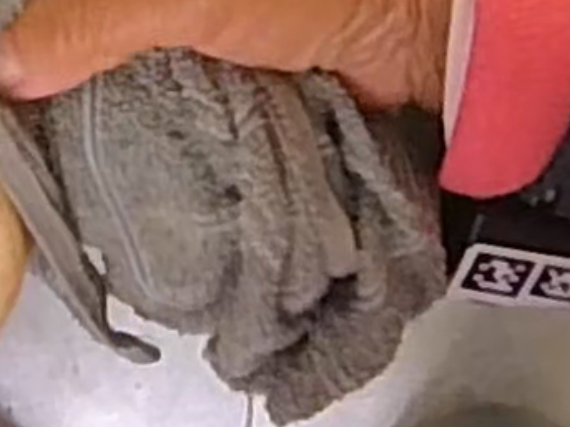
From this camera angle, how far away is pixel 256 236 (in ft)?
0.898

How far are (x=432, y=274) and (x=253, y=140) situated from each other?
0.218 feet

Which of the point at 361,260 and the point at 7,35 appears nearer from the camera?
the point at 7,35

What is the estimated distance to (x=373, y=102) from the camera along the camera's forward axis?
28.7 centimetres

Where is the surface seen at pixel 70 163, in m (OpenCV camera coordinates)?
(-0.050, -0.012, 0.280)

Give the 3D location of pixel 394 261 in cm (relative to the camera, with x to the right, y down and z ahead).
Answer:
(2.6, 1.2, 29.7)

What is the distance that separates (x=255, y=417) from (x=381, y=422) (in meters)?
0.078

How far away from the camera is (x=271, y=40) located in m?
0.258

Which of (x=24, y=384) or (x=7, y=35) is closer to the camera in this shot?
(x=7, y=35)

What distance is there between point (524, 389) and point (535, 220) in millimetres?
466

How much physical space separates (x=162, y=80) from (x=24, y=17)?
3.3cm

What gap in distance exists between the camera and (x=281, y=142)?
0.888 feet

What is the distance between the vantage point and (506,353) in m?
0.749

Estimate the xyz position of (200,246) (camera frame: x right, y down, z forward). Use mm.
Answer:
(-20, 8, 291)

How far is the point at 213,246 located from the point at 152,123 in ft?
0.124

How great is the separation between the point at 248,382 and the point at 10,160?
0.356 feet

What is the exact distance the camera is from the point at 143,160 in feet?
0.891

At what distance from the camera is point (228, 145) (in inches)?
10.52

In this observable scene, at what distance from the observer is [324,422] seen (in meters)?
0.750

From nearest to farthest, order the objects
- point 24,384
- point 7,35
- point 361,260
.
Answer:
point 7,35, point 361,260, point 24,384

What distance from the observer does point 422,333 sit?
0.745m

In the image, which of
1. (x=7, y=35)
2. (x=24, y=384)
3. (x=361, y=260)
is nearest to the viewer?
(x=7, y=35)
